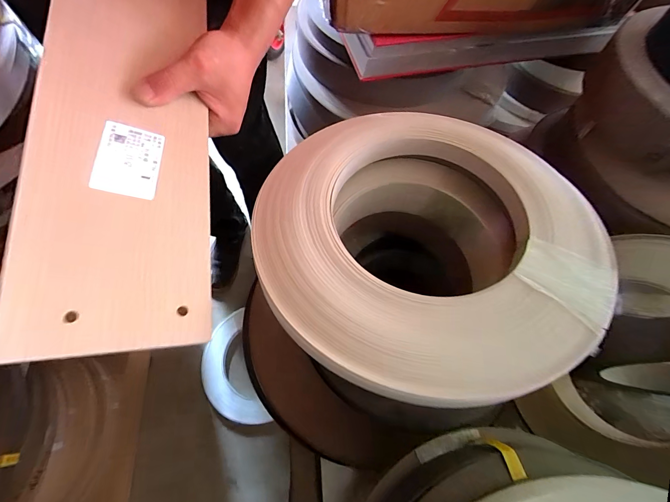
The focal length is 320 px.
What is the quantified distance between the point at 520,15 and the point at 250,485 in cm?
98.2

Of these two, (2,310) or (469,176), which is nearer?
(2,310)

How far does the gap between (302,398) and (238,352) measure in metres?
0.451

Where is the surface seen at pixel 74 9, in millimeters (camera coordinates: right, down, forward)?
(-215, -200, 262)

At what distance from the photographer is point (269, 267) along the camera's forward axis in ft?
0.857

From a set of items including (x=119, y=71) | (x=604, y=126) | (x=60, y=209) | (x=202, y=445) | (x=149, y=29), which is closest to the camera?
(x=60, y=209)

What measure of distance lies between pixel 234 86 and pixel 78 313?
229 millimetres

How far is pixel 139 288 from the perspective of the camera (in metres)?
0.227

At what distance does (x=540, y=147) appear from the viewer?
0.509 meters

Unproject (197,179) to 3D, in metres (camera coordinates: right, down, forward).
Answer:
(-0.117, -0.061, 0.271)

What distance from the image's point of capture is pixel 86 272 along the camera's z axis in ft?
0.699

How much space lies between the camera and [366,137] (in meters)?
0.315

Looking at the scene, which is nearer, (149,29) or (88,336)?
(88,336)

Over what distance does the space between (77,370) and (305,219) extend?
2.158 feet

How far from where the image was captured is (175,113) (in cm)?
27.8

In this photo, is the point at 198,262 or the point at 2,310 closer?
the point at 2,310

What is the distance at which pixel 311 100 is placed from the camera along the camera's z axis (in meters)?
0.583

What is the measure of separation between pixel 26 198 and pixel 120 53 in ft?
0.495

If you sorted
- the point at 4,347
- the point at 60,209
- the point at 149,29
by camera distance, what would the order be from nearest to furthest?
1. the point at 4,347
2. the point at 60,209
3. the point at 149,29

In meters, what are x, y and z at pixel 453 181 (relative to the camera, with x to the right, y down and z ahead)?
(0.130, -0.076, 0.347)

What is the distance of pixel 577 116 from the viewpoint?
466 mm

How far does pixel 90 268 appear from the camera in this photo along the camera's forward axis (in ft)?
0.705

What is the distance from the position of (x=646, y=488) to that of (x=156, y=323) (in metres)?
0.330
